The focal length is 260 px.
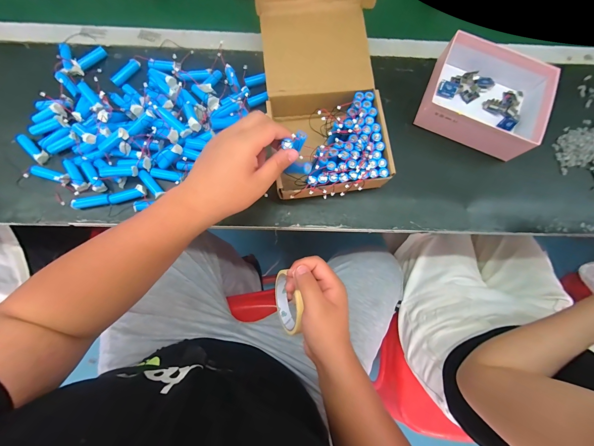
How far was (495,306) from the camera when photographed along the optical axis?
0.533 meters

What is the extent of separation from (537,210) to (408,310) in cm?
31.2

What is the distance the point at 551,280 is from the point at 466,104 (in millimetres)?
430

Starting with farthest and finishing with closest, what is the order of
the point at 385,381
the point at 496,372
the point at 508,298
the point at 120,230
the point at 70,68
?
1. the point at 385,381
2. the point at 508,298
3. the point at 70,68
4. the point at 496,372
5. the point at 120,230

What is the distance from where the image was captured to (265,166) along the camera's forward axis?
290 mm

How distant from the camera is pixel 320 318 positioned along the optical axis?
298 mm

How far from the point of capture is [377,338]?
0.507m

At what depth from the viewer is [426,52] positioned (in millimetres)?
457

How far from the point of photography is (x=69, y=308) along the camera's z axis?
0.271 metres

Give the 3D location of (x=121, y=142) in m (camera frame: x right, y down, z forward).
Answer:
(-0.254, -0.117, 0.376)

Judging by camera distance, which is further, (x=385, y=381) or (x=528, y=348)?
(x=385, y=381)

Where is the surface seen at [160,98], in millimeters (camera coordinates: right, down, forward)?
(-201, -183, 384)

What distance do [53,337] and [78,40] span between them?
1.532 feet

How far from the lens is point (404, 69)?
453 millimetres

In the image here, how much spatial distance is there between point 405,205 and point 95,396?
43.8 centimetres

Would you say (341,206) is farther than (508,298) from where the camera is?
No

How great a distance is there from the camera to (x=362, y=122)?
37.3 cm

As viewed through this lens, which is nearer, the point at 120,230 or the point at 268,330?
the point at 120,230

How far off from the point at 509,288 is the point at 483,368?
0.297m

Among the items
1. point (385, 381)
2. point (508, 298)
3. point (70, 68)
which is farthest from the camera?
point (385, 381)

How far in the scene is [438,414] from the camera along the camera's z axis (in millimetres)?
583

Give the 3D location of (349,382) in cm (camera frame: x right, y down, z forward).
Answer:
(6.0, 18.4, 30.1)

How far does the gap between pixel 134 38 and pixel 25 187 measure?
0.301m
